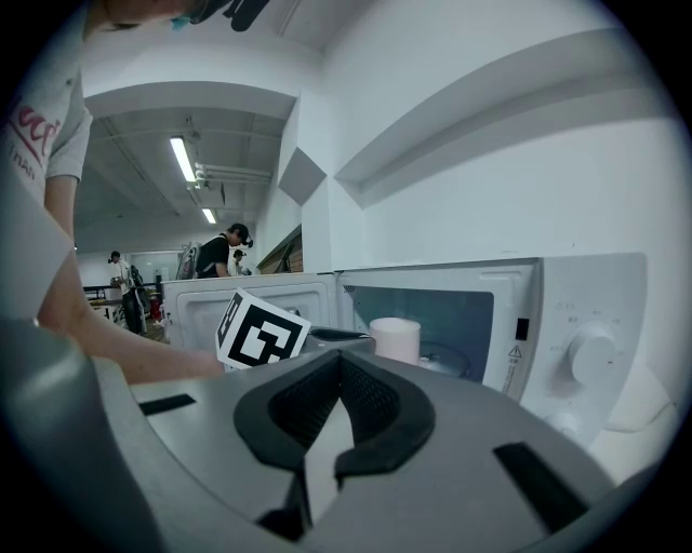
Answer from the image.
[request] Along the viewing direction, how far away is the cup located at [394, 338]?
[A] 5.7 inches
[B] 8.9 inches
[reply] B
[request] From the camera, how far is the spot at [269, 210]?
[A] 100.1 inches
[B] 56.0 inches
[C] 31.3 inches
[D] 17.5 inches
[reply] A
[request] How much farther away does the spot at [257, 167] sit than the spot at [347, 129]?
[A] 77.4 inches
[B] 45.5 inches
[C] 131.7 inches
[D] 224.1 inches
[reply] A
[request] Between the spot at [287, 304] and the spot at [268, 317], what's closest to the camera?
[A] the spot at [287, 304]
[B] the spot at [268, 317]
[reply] B
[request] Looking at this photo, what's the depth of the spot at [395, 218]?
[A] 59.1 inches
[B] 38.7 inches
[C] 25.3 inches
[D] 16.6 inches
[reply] C
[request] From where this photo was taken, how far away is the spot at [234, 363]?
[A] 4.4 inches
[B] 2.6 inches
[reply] A
